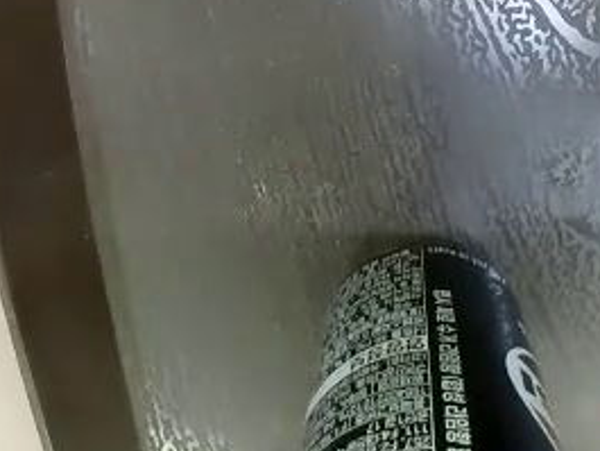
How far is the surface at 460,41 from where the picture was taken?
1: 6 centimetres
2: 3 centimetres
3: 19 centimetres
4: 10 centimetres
3
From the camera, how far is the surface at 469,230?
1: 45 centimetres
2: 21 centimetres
2
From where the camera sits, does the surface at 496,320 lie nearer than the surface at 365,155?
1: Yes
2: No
1
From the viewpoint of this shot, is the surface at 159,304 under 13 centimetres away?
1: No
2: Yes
1
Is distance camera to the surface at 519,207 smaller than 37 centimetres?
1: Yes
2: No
1
